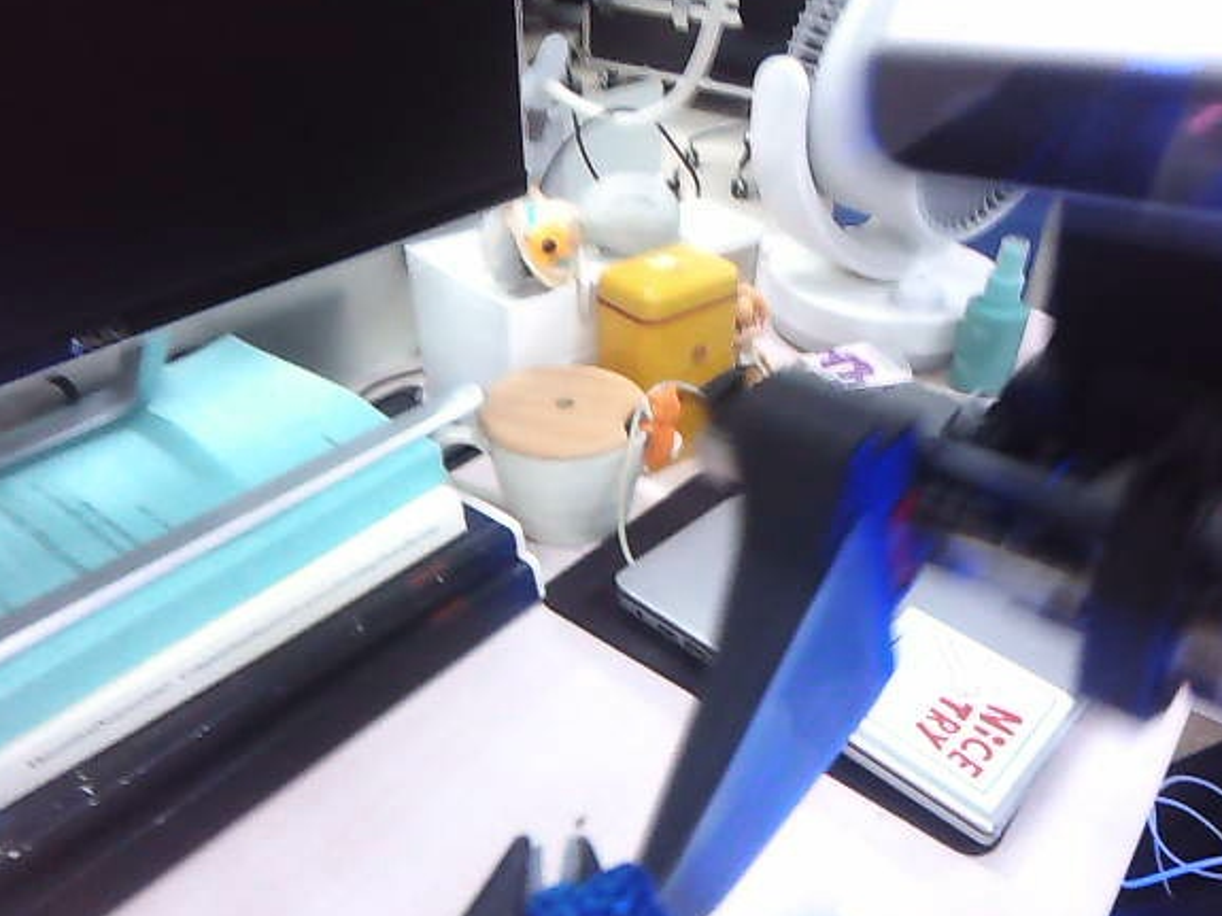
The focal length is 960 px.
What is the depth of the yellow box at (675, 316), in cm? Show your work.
Physical size ≈ 9.0 cm
Endpoints: (598, 316), (734, 316)
Apparent size = 734 - 598 = 136 px
Distance = focal length * physical size / apparent size = 960 * 9.0 / 136 = 63.5 cm
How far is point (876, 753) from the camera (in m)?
0.440
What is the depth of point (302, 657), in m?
0.448
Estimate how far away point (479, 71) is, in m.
0.522
